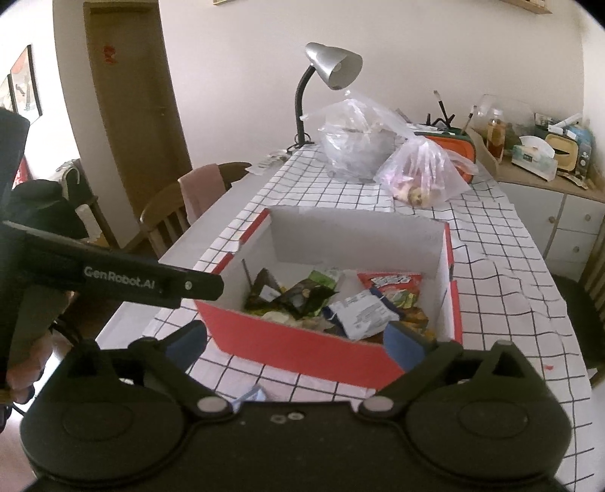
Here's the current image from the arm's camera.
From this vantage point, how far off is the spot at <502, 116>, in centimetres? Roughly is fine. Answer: 64
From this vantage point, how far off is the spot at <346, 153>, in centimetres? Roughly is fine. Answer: 70
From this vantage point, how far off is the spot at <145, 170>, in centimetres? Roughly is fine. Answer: 215
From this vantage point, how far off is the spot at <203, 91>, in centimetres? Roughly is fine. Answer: 104
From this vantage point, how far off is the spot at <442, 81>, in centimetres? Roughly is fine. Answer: 79
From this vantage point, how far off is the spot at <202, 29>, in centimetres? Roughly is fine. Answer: 85
